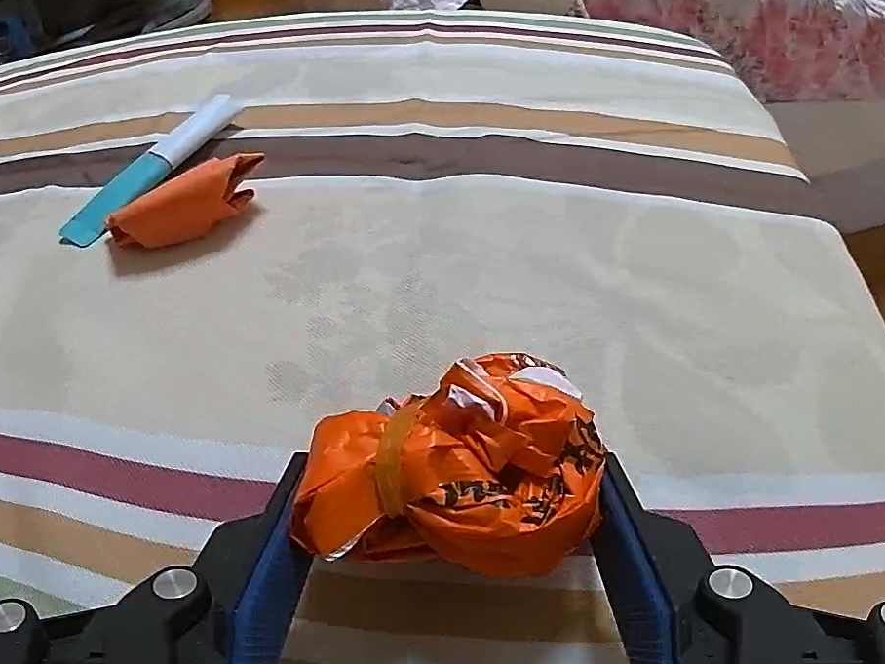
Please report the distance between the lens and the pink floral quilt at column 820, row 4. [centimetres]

~64.5 centimetres

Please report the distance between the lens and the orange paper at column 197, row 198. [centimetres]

~18.5 centimetres

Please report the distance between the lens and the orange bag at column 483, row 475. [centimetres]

~9.3 centimetres

